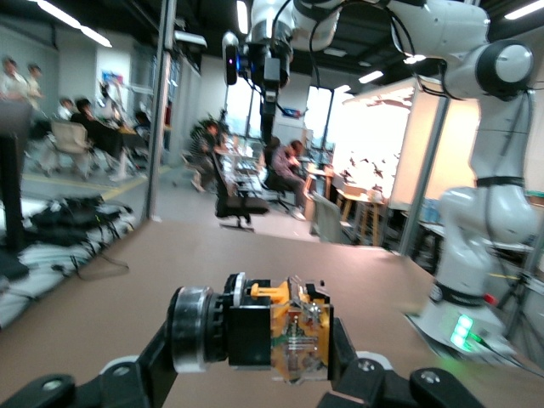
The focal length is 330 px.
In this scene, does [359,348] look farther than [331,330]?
Yes

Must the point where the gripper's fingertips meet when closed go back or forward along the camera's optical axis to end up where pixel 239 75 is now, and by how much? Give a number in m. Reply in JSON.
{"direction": "forward", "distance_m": 0.480}

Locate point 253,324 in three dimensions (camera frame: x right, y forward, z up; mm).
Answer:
(-9, 135, -48)

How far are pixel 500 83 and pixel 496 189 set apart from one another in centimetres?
22.0

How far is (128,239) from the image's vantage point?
46.95 inches

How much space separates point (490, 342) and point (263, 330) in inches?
34.68

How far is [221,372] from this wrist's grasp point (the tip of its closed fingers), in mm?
519

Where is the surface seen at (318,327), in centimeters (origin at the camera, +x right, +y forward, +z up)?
(1.8, 13.5, -4.9)

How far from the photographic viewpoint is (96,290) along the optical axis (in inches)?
32.39

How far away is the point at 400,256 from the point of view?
1.514 meters

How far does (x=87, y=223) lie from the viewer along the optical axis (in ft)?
3.878

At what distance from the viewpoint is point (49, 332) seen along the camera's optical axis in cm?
64.5

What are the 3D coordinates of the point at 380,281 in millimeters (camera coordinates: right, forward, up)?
(377, 1174, -264)

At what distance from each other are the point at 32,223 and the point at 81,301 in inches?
21.59

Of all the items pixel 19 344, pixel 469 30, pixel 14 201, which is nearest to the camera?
pixel 19 344

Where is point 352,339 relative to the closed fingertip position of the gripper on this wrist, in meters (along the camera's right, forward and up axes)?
(0.197, 0.624, -0.254)

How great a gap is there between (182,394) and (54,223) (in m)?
0.866

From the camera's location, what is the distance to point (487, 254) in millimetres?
783

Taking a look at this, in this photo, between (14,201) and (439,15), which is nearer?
(439,15)

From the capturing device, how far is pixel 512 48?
24.28 inches

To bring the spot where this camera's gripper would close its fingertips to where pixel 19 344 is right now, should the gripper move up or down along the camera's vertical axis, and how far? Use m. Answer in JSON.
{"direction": "down", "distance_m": 0.190}

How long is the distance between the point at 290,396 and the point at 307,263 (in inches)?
27.41

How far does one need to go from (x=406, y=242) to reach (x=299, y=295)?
1526mm

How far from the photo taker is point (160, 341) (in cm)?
13.5

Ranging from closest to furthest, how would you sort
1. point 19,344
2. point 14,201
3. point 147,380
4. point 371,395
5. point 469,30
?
point 371,395, point 147,380, point 19,344, point 469,30, point 14,201

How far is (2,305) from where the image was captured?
0.700m

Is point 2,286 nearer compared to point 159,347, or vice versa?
point 159,347
